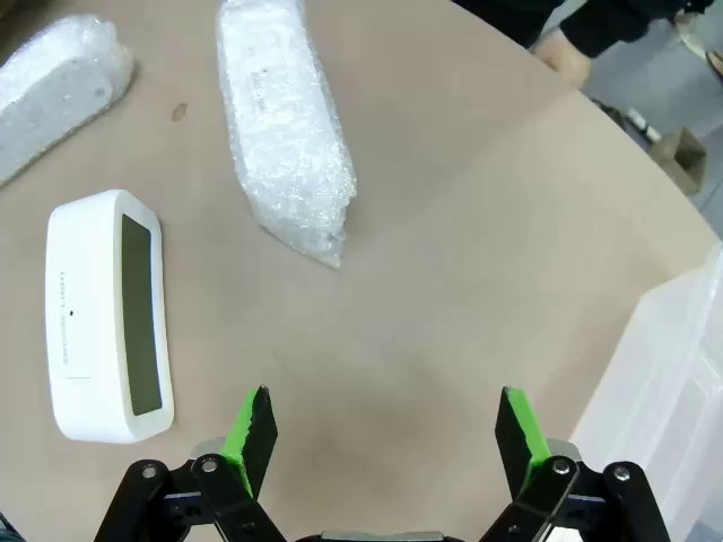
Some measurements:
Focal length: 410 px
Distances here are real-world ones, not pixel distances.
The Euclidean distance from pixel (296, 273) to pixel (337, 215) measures 68 mm.
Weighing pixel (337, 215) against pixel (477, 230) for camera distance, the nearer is pixel (337, 215).
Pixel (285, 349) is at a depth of 249 mm.
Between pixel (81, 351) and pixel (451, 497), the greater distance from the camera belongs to pixel (451, 497).
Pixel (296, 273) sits 258 mm from the camera.
